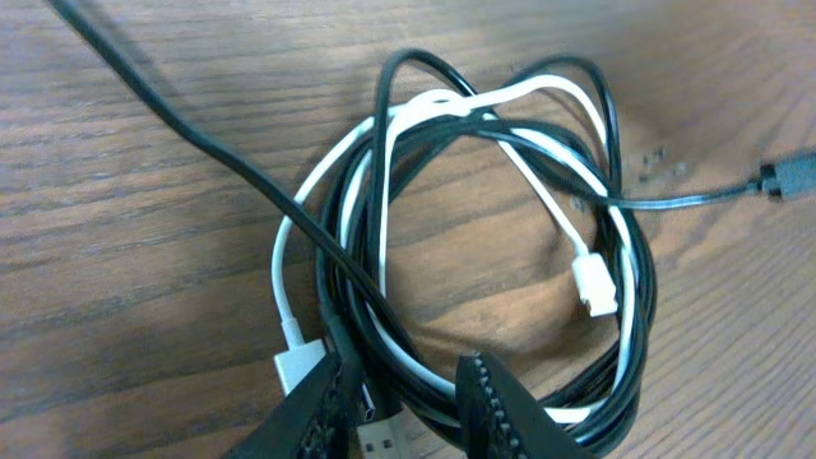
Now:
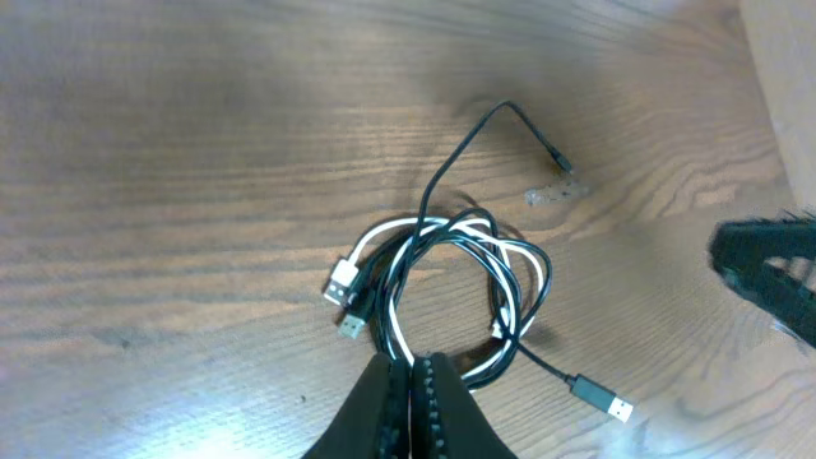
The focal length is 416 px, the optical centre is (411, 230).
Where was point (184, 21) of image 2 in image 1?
out of view
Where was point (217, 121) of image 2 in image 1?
out of view
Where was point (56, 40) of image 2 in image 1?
out of view
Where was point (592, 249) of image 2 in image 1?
[734, 275]
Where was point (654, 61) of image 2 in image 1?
out of view
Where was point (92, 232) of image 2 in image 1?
out of view
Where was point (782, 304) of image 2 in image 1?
moved
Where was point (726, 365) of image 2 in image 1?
out of view
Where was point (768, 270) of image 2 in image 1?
moved
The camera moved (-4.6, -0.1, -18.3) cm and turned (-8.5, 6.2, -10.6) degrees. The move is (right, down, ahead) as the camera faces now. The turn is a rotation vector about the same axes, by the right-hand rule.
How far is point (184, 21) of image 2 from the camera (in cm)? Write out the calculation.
Same point in image 1: out of view, so can't triangulate
Estimated depth ~ 25.1 cm
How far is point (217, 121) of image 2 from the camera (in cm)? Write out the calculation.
Same point in image 1: out of view, so can't triangulate
Estimated depth ~ 25.1 cm
